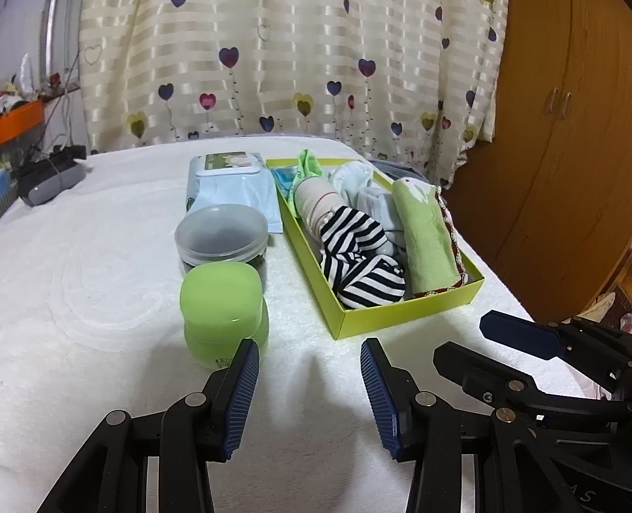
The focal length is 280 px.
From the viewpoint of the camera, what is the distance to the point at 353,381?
175 mm

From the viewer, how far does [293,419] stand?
0.489 feet

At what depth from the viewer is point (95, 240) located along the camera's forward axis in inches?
9.90

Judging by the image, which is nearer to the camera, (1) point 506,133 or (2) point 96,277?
(2) point 96,277

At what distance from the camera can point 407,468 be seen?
0.128 m

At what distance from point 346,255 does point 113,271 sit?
8.83 inches

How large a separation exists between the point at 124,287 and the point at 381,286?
222mm

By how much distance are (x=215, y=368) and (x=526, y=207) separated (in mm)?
1020

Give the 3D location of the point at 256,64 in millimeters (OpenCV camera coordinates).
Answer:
(-148, -499, 585)

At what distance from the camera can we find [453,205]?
106.8 centimetres

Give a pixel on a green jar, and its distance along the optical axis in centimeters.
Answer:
(220, 310), 13.8 centimeters

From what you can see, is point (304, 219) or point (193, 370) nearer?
point (193, 370)

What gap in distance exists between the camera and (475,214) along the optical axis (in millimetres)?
973

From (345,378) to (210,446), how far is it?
131mm

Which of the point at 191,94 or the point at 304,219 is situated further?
the point at 191,94

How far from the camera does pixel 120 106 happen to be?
49.7cm

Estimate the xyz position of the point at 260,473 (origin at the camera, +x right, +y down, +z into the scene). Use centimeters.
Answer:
(-3.1, 12.1, 11.9)

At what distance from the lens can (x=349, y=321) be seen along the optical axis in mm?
185
